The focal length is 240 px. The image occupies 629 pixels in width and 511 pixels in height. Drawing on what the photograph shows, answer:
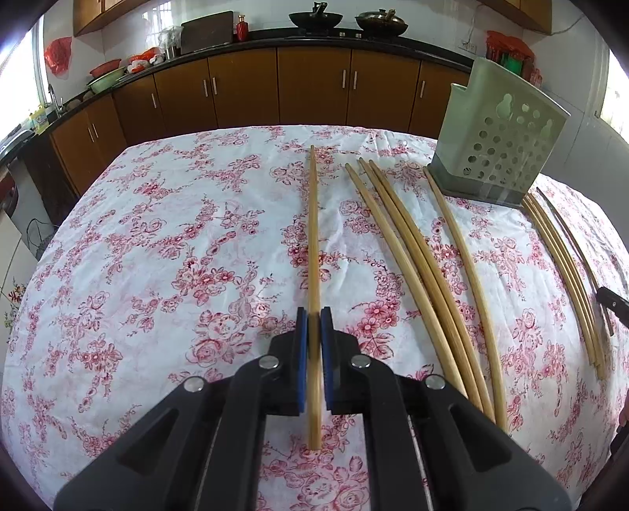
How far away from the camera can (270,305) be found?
129mm

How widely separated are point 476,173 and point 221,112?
1.331 meters

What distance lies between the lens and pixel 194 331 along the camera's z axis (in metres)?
0.117

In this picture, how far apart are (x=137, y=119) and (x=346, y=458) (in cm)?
175.2

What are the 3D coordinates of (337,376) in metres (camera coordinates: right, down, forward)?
(0.007, 0.036, 0.067)

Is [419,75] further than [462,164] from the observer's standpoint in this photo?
Yes

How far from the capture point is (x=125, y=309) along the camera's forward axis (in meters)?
0.120

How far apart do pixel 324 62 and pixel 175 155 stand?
41.98 inches

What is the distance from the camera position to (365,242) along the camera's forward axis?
0.522ft

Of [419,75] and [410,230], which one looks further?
[419,75]

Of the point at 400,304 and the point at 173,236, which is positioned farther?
the point at 173,236

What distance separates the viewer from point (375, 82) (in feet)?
3.149

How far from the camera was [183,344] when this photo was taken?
111 mm

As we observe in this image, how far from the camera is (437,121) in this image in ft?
3.568

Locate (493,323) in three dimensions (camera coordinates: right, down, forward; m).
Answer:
(0.117, 0.044, 0.120)

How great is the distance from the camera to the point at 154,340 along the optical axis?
110 mm

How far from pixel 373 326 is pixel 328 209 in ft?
0.310
